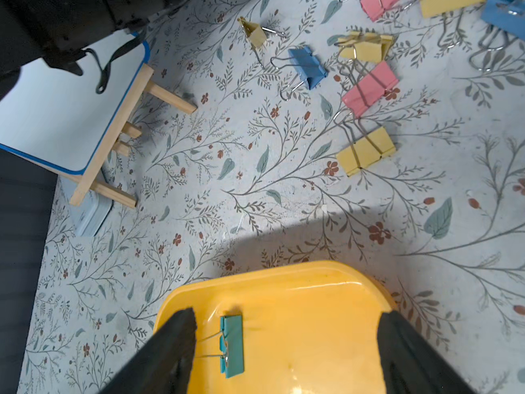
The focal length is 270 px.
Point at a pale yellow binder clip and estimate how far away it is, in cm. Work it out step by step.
Pixel: (366, 47)
Edges: (336, 42), (388, 50)
Span in pixels = √((388 − 336)² + (50 − 42)²) = 53 px
Actual span ≈ 5.3 cm
Distance from the camera = focal length × actual span / span in pixels = 270 × 5.3 / 53 = 27.0 cm
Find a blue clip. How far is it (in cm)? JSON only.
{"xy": [524, 18], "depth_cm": 20.5}
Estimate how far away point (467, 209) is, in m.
0.214
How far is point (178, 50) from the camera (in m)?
0.491
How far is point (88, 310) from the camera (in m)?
0.462
